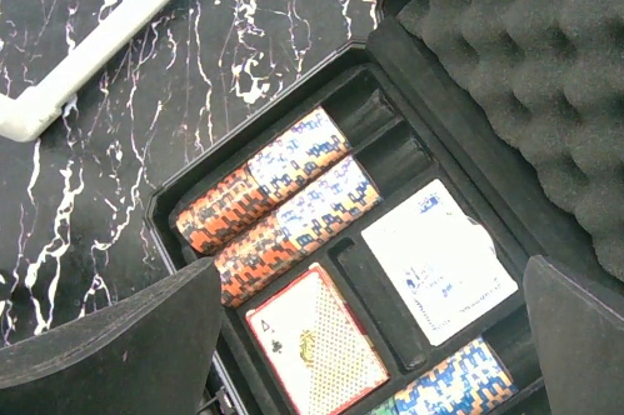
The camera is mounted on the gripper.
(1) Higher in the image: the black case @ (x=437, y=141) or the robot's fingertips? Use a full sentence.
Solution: The black case @ (x=437, y=141) is higher in the image.
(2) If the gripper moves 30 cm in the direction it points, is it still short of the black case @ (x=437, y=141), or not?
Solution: No
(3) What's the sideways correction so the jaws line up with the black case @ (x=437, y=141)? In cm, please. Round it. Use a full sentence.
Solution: The TCP must translate sideways to align with the black case @ (x=437, y=141), by 4 cm to the right.
